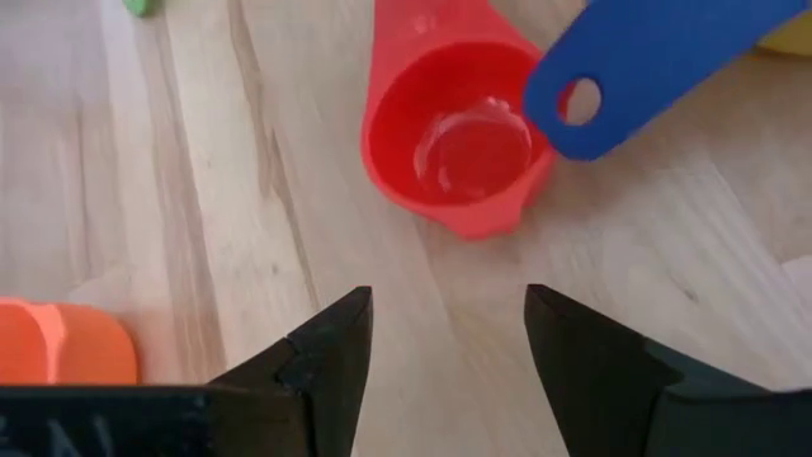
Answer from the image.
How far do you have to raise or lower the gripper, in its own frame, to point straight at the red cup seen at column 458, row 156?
Up by 3.1 cm
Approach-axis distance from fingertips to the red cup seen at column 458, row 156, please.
About 4.3 cm
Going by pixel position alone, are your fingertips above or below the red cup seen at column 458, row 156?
Below
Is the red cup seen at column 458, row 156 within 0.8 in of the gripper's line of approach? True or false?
False
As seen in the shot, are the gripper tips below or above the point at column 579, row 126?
Below
